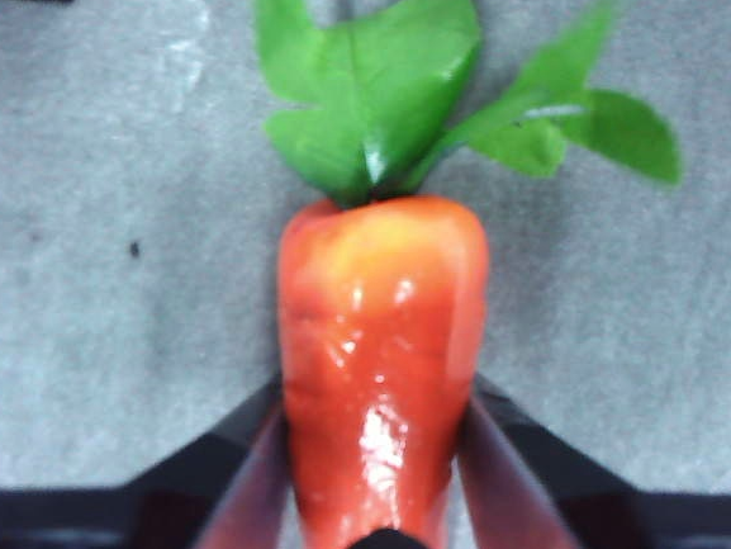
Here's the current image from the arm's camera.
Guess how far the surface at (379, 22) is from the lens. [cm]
12.7
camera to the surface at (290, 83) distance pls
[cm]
13.2
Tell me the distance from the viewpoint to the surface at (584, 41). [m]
0.130
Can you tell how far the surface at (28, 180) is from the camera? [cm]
13.9
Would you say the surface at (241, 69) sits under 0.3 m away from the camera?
Yes.
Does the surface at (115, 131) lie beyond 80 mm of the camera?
Yes.
